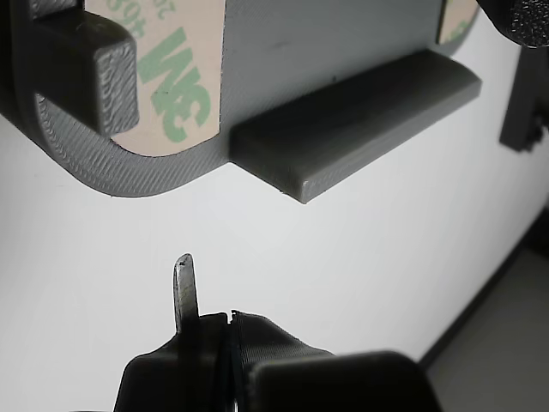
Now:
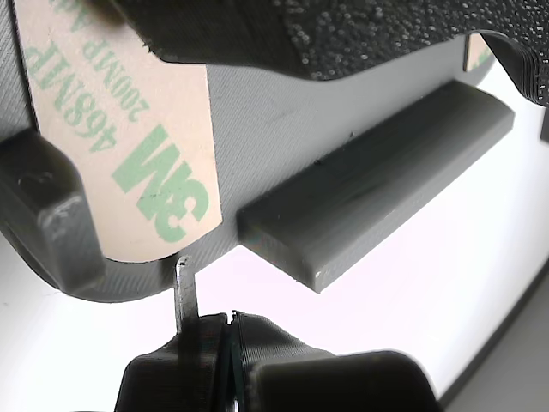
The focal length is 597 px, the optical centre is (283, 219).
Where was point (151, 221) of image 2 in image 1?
[160, 117]
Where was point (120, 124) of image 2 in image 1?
[150, 19]
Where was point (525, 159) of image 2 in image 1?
[481, 159]
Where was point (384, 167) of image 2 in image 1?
[364, 106]
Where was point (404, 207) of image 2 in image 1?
[381, 140]
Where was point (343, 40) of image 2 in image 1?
out of view
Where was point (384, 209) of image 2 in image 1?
[364, 138]
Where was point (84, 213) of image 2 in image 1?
[132, 60]
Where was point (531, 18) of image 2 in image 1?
out of view
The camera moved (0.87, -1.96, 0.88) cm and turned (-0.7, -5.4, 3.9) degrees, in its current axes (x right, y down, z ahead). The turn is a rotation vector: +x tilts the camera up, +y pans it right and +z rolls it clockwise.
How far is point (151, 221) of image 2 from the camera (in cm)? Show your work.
Match in image 1: (160, 117)
Lens distortion: small
Corrected for the turn = (160, 117) rotated by (0.7, 5.4, -3.9) degrees = (211, 118)
Parallax in y = 118 - 221 = -103 px
Pixels from centre = 118 - 219 = -101 px
Depth = (focal length * move down - pixels from centre * move ahead) / parallax = (597 * (-1.96) - (-101) * 0.88) / (-103) = (-1170.12 - (-88.88)) / (-103) = -1081.24 / (-103) = 10.5 cm
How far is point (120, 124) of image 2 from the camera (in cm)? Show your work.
Match in image 1: (150, 19)
Lens distortion: too large to triangulate
Depth: about 8.7 cm
